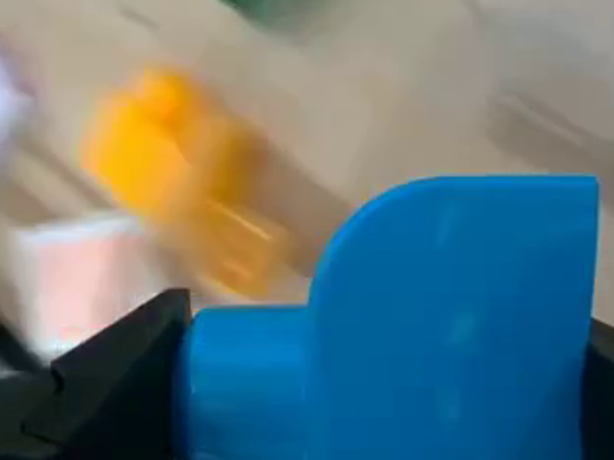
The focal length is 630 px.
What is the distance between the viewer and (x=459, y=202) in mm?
80

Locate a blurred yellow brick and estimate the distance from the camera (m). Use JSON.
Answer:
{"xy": [171, 167], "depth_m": 0.270}

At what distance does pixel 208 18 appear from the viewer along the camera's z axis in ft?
0.964

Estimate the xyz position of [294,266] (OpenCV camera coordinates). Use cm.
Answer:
(-0.6, 1.6, 28.3)

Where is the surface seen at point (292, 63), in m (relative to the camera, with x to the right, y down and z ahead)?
(-0.007, -0.073, 0.276)

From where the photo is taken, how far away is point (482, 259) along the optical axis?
0.081 metres

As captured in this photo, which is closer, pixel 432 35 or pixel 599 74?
pixel 599 74

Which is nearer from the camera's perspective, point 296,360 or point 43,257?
point 296,360

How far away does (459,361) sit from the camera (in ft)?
0.269

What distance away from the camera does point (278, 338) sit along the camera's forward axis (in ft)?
0.291

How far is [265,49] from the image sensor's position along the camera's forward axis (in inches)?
11.07

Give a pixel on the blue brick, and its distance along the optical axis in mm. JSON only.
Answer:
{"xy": [457, 334], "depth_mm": 82}

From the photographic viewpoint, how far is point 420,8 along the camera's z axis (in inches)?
9.74

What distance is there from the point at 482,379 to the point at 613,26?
0.182m

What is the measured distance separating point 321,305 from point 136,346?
0.024 metres

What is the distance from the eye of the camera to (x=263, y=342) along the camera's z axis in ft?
0.290

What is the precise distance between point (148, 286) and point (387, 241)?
0.773 ft

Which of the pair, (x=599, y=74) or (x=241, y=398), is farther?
(x=599, y=74)

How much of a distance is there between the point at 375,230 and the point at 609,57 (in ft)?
0.584
